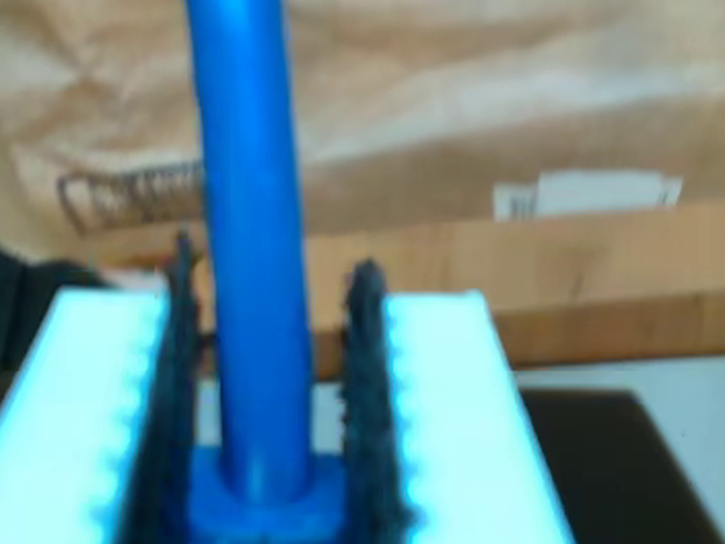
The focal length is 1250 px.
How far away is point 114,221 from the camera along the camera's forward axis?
0.538 meters

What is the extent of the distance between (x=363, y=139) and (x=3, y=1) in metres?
0.148

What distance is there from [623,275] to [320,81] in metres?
0.285

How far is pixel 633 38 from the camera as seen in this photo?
1.614ft

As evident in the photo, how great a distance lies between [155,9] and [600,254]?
32.3 centimetres

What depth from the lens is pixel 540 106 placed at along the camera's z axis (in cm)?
49.9

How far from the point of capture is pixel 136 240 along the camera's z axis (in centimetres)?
55.4

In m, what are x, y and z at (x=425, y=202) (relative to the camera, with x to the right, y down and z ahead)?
(0.027, -0.029, 0.536)

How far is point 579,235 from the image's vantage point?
2.273 feet

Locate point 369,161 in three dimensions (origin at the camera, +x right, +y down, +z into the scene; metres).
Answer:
(0.003, -0.044, 0.509)

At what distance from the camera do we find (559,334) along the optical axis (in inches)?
77.60

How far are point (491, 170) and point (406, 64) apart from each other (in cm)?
5.9

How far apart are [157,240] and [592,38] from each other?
204 mm

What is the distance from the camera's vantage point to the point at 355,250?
0.698 m

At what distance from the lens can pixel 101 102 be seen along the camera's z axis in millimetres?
501

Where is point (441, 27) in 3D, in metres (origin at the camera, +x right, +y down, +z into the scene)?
(0.030, -0.092, 0.484)

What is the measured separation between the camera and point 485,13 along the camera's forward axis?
18.98 inches
